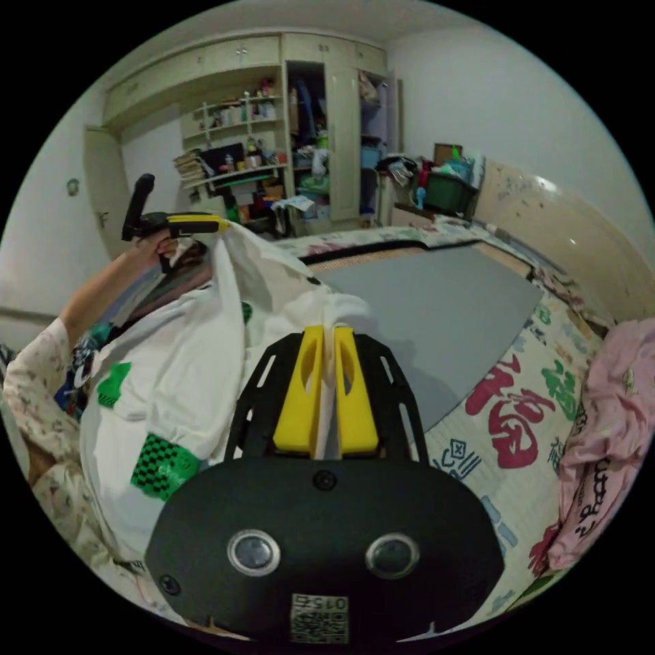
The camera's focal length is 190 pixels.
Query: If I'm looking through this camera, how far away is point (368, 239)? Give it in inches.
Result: It's about 45 in away.
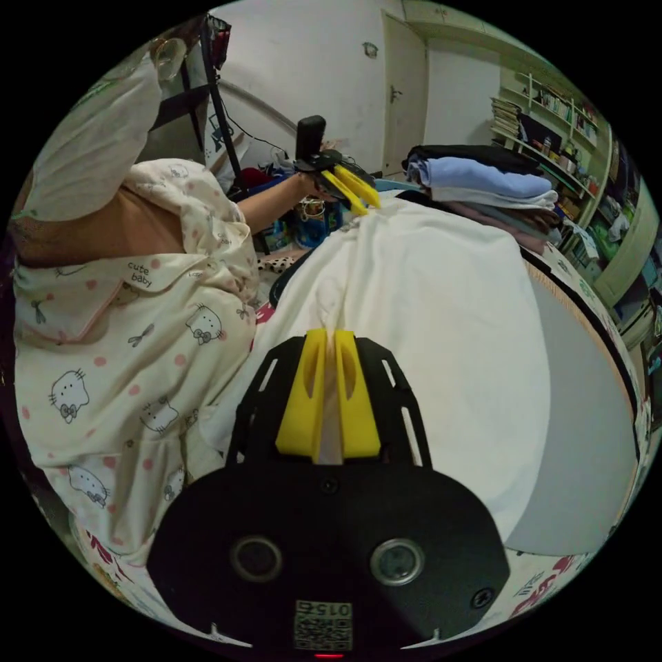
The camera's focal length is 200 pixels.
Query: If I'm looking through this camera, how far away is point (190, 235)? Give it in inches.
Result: It's about 11 in away.
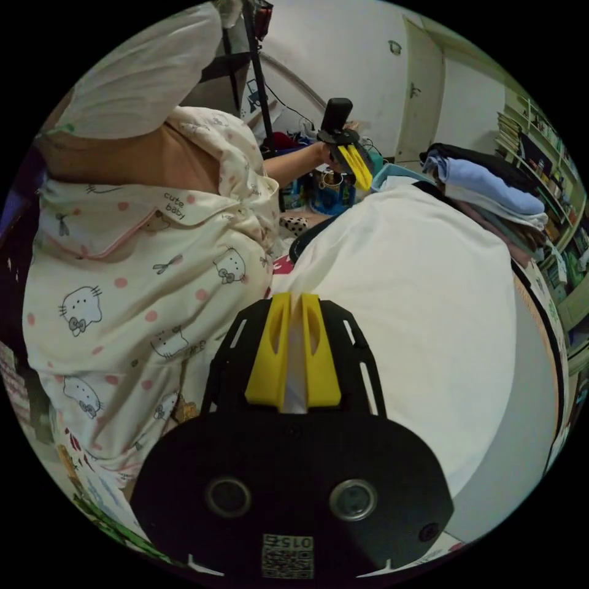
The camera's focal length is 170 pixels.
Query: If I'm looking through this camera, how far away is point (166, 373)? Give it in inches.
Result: It's about 9 in away.
